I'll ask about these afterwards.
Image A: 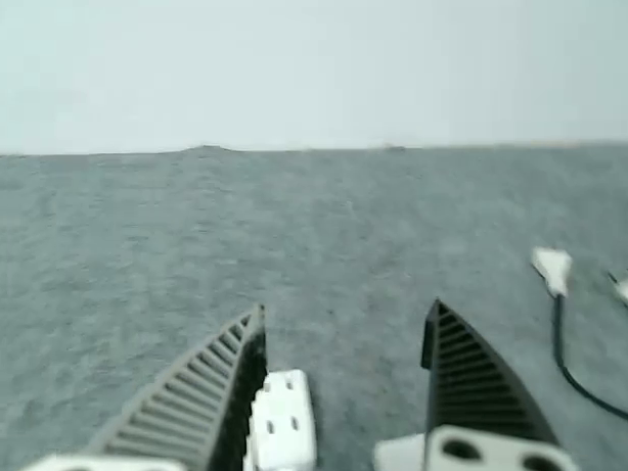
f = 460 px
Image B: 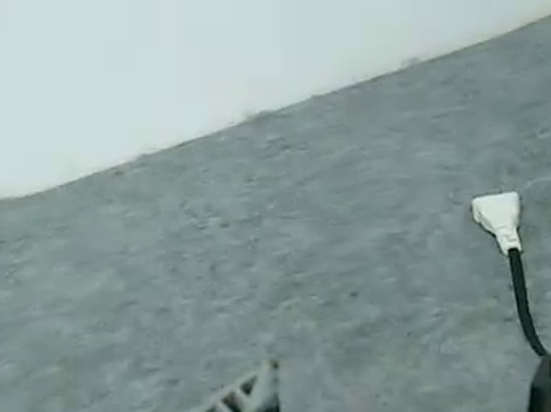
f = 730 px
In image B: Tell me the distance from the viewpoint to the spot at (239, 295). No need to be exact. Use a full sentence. From where the picture was taken, the spot at (239, 295) is about 37cm away.
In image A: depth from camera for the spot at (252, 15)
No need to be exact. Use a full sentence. The depth at the spot at (252, 15) is 39cm.
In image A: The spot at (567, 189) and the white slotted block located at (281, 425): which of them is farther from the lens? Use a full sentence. When the spot at (567, 189) and the white slotted block located at (281, 425) are compared by camera distance, the farther is the spot at (567, 189).
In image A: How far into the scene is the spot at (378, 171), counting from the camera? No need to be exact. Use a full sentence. The distance from the camera to the spot at (378, 171) is 44cm.
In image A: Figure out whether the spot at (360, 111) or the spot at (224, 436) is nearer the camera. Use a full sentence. Looking at the spot at (224, 436) and the spot at (360, 111), what sits nearer the lens is the spot at (224, 436).
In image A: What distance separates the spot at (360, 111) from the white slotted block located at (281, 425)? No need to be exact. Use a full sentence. The vector from the spot at (360, 111) to the white slotted block located at (281, 425) has a length of 32cm.
